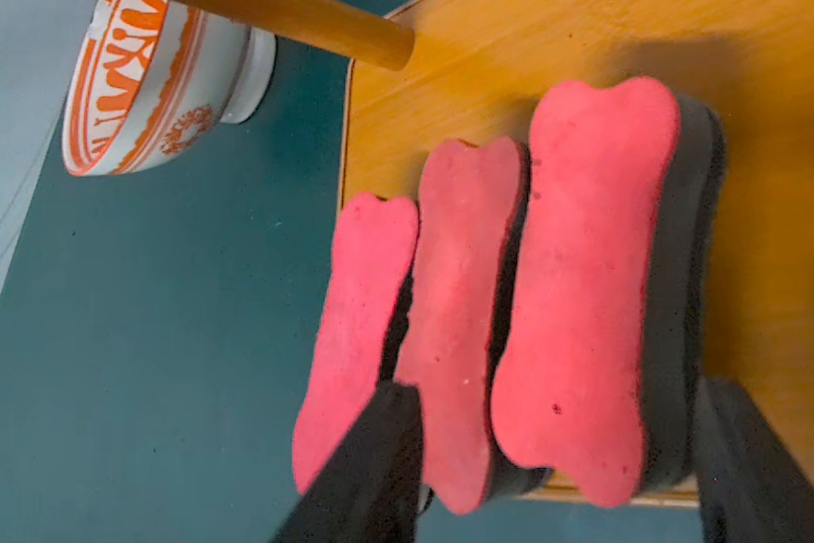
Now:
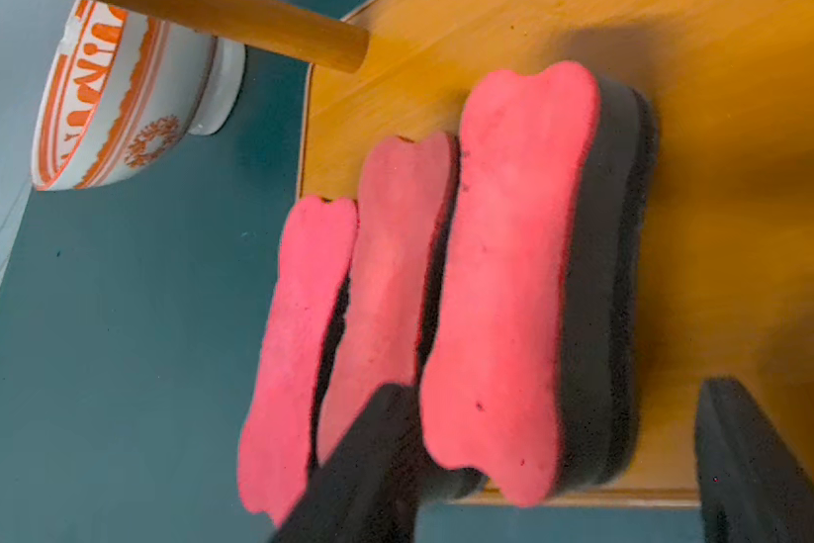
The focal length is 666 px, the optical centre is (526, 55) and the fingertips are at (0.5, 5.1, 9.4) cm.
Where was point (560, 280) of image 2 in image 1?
[642, 290]
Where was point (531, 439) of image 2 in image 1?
[613, 443]
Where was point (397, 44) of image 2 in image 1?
[445, 44]
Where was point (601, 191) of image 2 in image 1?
[678, 205]
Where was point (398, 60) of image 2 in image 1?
[447, 61]
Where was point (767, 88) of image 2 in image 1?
out of view
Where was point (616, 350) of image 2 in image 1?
[689, 359]
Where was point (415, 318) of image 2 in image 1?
[486, 321]
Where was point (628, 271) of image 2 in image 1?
[699, 282]
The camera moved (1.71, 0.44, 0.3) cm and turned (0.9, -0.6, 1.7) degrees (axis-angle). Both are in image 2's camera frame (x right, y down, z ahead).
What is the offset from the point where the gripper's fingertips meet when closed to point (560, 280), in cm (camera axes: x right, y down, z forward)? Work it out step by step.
Same point in image 1: (642, 290)
Lens distortion: small
Corrected for the turn = (642, 290) rotated by (-0.9, 0.6, -1.7) degrees = (657, 299)
Parallax in x = 657 - 560 = 97 px
Pixels from centre = 657 - 526 = 131 px
Depth = (focal length * move right - pixels from centre * move ahead) / parallax = (666 * 1.71 - 131 * 0.3) / 97 = (1138.86 - 39.3) / 97 = 1099.56 / 97 = 11.3 cm
Right of the camera ≈ 0.6 cm
Down from the camera ≈ 3.6 cm
Offset = (right, down, depth) - fingertips = (0.6, 3.6, 11.3) - (0.5, 5.1, 9.4) = (0.1, -1.5, 1.9) cm
If I closed now, would that point be between the fingertips? no
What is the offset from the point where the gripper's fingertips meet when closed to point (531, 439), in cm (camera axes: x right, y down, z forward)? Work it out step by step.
Same point in image 1: (613, 443)
Lens distortion: small
Corrected for the turn = (613, 443) rotated by (-0.9, 0.6, -1.7) degrees = (633, 455)
Parallax in x = 633 - 531 = 102 px
Pixels from centre = 633 - 526 = 107 px
Depth = (focal length * move right - pixels from centre * move ahead) / parallax = (666 * 1.71 - 107 * 0.3) / 102 = (1138.86 - 32.1) / 102 = 1106.76 / 102 = 10.9 cm
Right of the camera ≈ 0.1 cm
Down from the camera ≈ 5.9 cm
Offset = (right, down, depth) - fingertips = (0.1, 5.9, 10.9) - (0.5, 5.1, 9.4) = (-0.4, 0.8, 1.5) cm
If I closed now, would that point be between the fingertips? maybe
